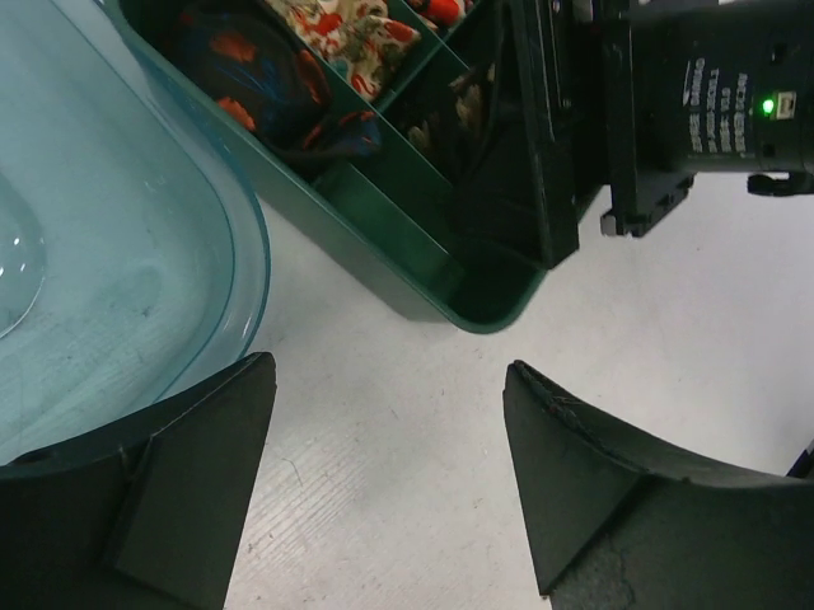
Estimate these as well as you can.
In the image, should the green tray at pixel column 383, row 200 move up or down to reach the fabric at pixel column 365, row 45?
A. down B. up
B

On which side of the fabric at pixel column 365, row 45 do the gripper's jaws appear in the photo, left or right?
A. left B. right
B

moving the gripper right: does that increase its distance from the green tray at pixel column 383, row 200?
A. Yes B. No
A

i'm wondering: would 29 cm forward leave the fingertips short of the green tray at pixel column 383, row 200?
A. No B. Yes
A

